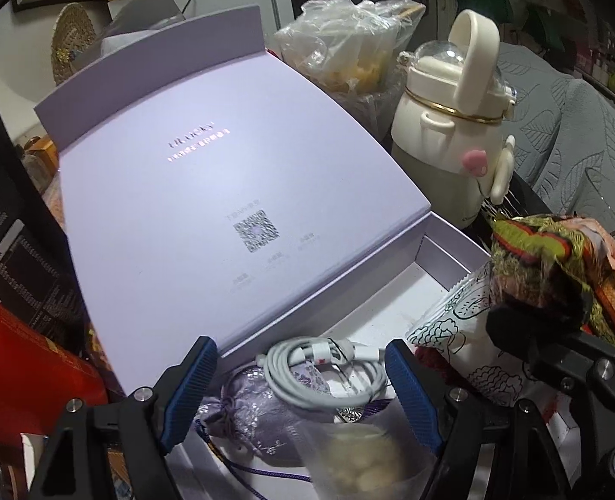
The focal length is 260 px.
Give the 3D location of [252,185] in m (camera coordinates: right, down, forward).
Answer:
(-0.032, -0.038, 0.151)

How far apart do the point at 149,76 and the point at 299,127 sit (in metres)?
0.145

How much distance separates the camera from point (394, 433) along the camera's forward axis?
11.6 cm

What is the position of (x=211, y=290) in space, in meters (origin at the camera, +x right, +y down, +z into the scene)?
(-0.049, 0.020, 0.127)

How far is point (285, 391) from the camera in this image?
0.122 m

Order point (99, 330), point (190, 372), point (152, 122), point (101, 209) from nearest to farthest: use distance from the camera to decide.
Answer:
point (190, 372) → point (99, 330) → point (101, 209) → point (152, 122)

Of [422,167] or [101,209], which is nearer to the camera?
[101,209]

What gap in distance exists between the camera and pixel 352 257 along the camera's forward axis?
145mm

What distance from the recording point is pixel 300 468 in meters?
0.118

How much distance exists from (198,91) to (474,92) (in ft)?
0.663

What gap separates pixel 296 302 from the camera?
5.22 inches

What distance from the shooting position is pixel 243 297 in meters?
0.129

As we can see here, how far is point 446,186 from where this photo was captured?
0.173 meters

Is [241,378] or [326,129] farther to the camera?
[326,129]

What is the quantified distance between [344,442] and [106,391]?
7.71 inches

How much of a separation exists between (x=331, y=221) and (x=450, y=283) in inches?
4.25

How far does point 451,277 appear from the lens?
176 millimetres

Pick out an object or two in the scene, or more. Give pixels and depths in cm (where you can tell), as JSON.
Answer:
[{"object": "lavender embroidered pouch", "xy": [256, 408], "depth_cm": 11.6}, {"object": "red container", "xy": [12, 365]}, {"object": "white printed packet", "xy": [462, 335], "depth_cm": 9.8}, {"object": "plastic bag", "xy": [342, 48], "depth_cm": 18.9}, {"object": "coiled white cable", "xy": [321, 369]}, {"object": "open lavender box", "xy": [429, 254], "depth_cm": 18.6}]
